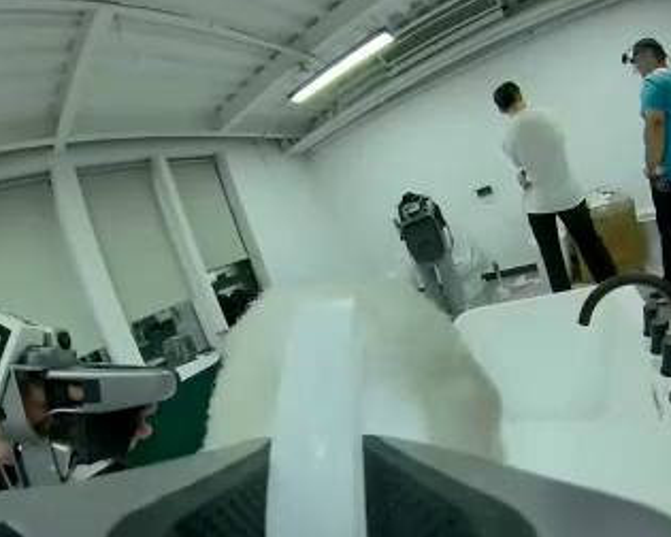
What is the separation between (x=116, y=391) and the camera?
0.220m

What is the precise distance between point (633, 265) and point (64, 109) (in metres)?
4.466

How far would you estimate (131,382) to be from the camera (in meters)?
0.229

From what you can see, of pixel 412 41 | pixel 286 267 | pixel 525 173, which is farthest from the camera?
pixel 286 267

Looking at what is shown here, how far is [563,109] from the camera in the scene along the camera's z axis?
265.5cm

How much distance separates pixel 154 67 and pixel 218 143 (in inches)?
52.06

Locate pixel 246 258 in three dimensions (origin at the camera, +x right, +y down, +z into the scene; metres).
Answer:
(-0.996, -0.107, 3.530)

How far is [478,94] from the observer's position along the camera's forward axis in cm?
312.2

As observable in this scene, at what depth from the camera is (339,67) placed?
99.77 inches

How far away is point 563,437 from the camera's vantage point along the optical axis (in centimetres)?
97.4

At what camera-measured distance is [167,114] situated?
268.4cm

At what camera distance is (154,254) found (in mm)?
2717

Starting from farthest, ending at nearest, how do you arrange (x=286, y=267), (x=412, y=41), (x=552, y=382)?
1. (x=286, y=267)
2. (x=412, y=41)
3. (x=552, y=382)

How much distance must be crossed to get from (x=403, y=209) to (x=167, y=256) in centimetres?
218.6

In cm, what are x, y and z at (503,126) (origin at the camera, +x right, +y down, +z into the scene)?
(178.3, -151.1, 305.9)

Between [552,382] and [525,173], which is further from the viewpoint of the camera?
[525,173]

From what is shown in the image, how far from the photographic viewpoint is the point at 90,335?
2.191m

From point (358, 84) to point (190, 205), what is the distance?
2299mm

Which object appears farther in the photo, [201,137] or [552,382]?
[201,137]

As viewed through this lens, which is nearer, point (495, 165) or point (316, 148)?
point (495, 165)

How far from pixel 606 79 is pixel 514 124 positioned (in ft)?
5.779

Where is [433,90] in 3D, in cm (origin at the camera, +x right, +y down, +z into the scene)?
(112.5, -205.5, 338.3)

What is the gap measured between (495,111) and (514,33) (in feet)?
2.838
